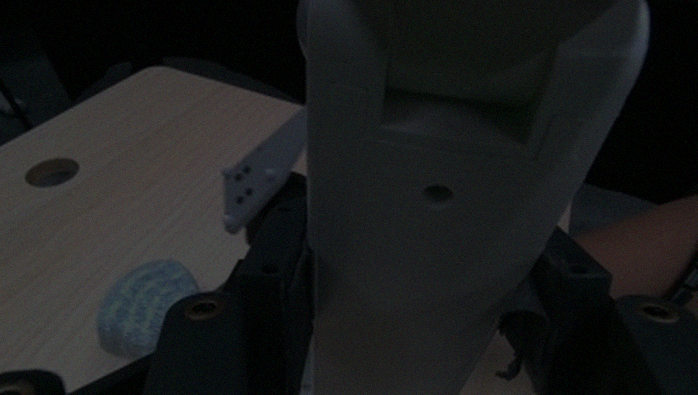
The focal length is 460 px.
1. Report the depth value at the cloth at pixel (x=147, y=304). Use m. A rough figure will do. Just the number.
0.30
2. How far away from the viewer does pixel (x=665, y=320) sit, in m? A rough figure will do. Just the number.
0.07
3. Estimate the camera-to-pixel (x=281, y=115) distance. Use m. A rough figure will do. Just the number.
0.59
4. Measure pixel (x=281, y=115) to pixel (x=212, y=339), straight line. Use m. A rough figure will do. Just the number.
0.54
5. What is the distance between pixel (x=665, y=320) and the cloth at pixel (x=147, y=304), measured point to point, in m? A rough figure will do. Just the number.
0.30
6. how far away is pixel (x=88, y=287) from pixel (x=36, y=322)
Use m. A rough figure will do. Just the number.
0.04
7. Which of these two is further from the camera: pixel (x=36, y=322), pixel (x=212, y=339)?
pixel (x=36, y=322)
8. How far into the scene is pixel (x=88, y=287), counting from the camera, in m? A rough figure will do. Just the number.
0.38
